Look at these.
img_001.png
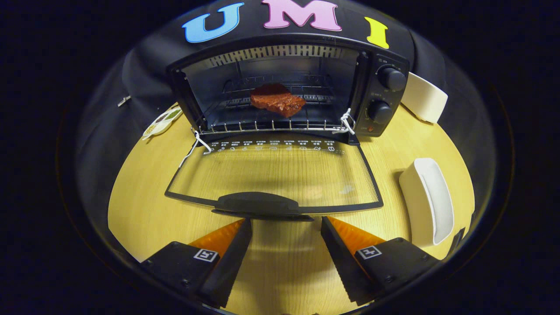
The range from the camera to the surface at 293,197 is 17.0 cm.
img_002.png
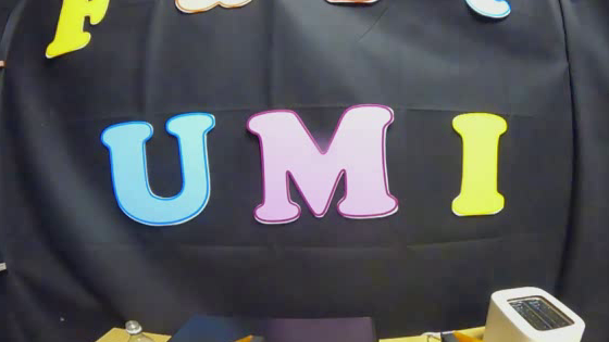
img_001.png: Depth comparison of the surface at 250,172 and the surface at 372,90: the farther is the surface at 250,172.
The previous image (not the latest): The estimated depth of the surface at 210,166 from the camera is 21.7 cm.
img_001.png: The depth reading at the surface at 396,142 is 22.5 cm.
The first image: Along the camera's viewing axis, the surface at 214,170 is 21.0 cm out.
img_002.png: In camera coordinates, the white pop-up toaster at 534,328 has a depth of 41.3 cm.
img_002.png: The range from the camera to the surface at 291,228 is 84.8 cm.
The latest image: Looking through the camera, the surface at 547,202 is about 82.7 cm away.
